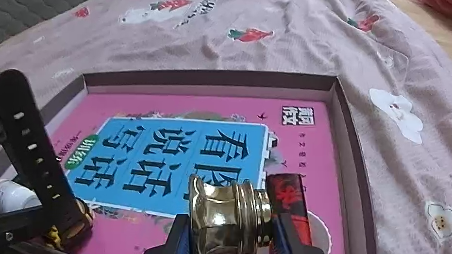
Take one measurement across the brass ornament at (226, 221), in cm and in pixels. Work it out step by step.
Physical span ≈ 3.1 cm
Endpoints: (191, 222), (271, 220)
Span in pixels = √((271 - 191)² + (222 - 220)²) = 80 px
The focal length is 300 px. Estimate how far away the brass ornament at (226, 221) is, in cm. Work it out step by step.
Distance = focal length × physical span / span in pixels = 300 × 3.1 / 80 = 11.6 cm
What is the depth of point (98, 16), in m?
0.598
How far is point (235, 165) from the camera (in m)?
0.236
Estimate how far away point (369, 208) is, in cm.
16.0
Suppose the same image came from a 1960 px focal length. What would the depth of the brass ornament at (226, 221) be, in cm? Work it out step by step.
Distance = focal length × physical span / span in pixels = 1960 × 3.1 / 80 = 76.0 cm
